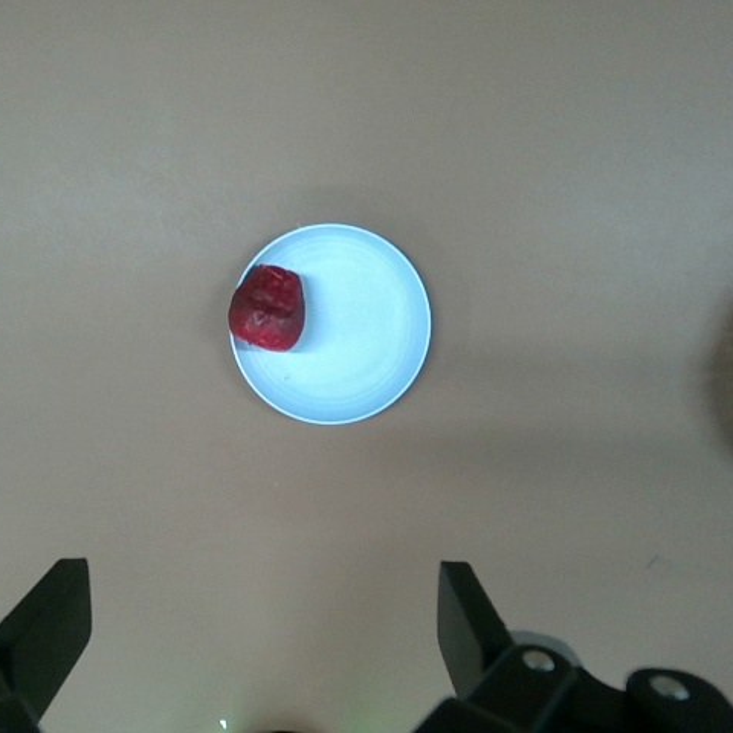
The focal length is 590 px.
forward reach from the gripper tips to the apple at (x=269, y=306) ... 387 millimeters
